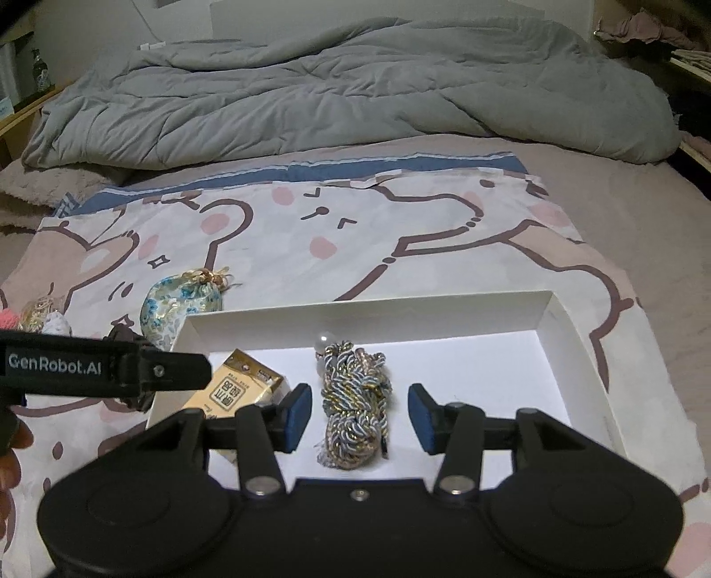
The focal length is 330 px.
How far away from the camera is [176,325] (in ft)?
0.92

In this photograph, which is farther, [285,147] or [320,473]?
[285,147]

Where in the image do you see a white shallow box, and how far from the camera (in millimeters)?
(578, 338), 217 millimeters

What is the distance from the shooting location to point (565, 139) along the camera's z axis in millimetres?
592

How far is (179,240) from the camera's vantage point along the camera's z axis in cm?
39.7

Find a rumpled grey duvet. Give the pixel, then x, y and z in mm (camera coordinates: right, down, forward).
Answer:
(356, 89), at (-14, -456, 579)

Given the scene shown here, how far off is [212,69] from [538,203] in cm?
88.7

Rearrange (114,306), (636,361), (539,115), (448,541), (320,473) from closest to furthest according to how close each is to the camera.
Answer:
(448,541)
(320,473)
(636,361)
(114,306)
(539,115)

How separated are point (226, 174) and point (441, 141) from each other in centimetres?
41.9

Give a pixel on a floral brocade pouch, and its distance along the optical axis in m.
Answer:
(178, 307), 0.289 m

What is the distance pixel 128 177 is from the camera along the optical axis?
613 millimetres

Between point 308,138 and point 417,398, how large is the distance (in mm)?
617

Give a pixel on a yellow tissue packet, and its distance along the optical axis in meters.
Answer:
[236,391], 0.228 meters

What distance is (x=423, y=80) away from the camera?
570 millimetres

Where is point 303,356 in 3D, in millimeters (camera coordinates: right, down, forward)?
(-51, 40, 275)

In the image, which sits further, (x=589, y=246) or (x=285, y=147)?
(x=285, y=147)

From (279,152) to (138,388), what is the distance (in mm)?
612

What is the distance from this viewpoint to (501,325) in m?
0.28

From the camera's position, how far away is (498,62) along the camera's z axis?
0.66m

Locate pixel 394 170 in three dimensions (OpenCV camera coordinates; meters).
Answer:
(0.048, -0.211, 0.473)

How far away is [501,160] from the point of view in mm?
518
